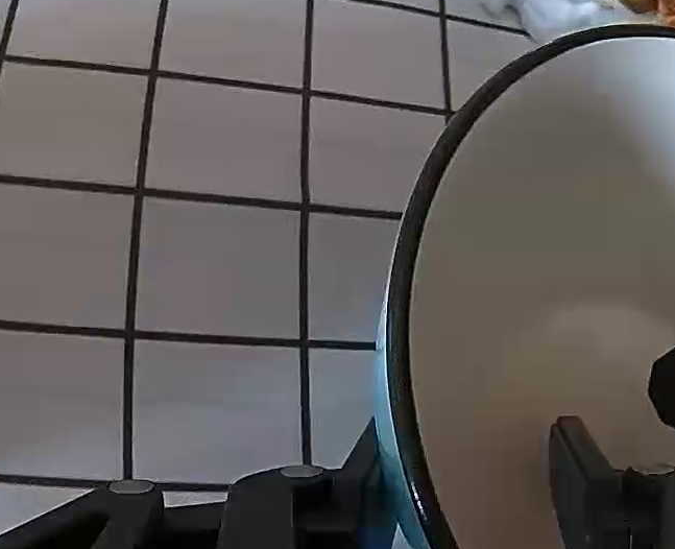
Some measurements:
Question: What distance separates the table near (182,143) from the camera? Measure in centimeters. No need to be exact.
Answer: Around 22 cm.

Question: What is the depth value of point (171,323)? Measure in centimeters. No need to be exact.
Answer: Estimated at 21 cm.

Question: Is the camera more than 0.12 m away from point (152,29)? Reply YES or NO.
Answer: YES

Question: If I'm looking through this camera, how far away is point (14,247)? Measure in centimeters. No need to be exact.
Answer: The depth is 20 cm.

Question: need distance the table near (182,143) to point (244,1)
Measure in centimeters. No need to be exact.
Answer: Looks like 6 cm.

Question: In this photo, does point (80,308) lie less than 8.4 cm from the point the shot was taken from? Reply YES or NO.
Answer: NO

